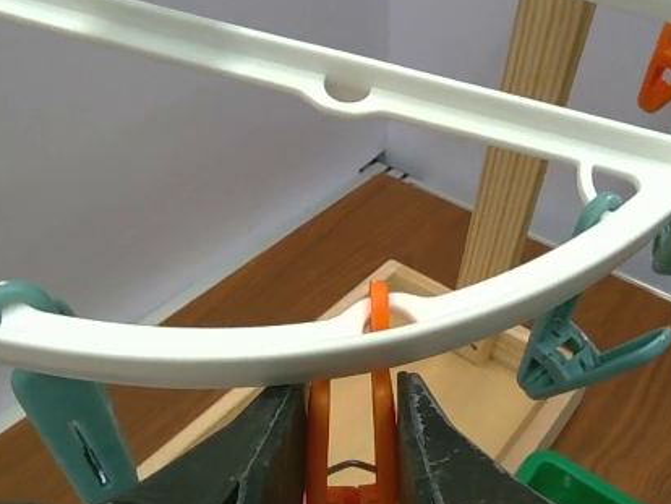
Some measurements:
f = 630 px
Between the point at (36, 318) and the point at (153, 250), the one lying at greater depth is the point at (153, 250).
The z-distance from the camera to the point at (89, 187) is 24.0 in.
Of the point at (159, 117) and the point at (321, 216), the one farther from the camera is the point at (321, 216).
The straight-line distance between the point at (36, 318) and the point at (321, 216) is 28.2 in.
Going straight from the point at (655, 115) to the point at (89, 187) covers 22.8 in.
Of the two, the point at (333, 88) and the point at (655, 115), the one nearest the camera is the point at (333, 88).
From the point at (333, 88) to the point at (153, 250) it is 22.5 in.
